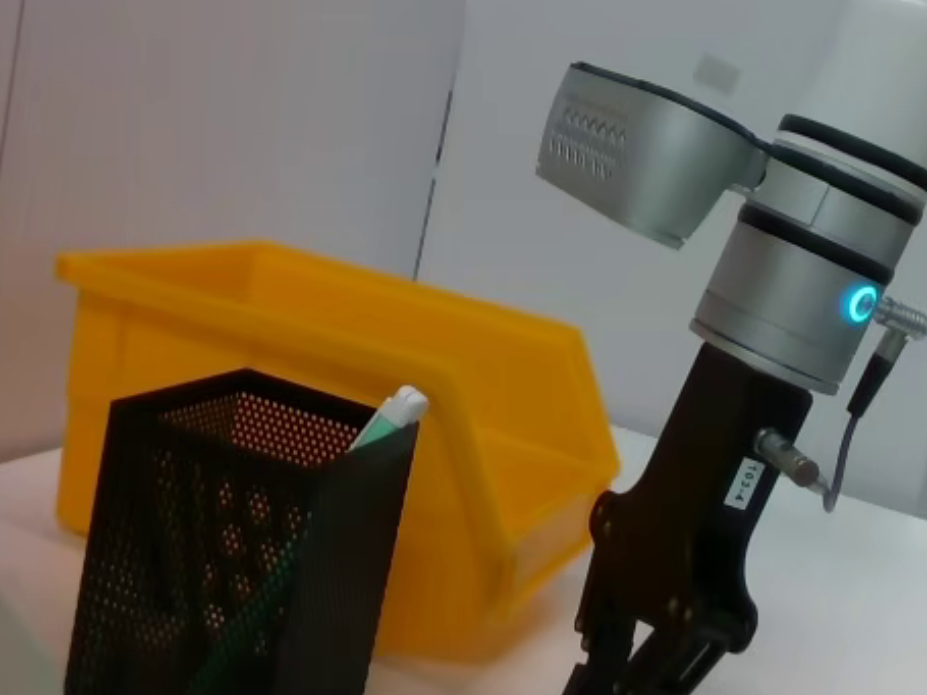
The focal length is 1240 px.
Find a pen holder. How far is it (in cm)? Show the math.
Position in the image: (241, 535)
Edges: (89, 546), (382, 597)
Size in the image = sqrt((382 - 89)^2 + (597 - 546)^2) = 297 px
True size: about 9.5 cm
Distance = focal length * true size / size in the image = 1240 * 9.5 / 297 = 39.7 cm
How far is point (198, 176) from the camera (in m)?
0.689
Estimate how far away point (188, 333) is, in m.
0.498
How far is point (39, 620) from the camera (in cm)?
46.2
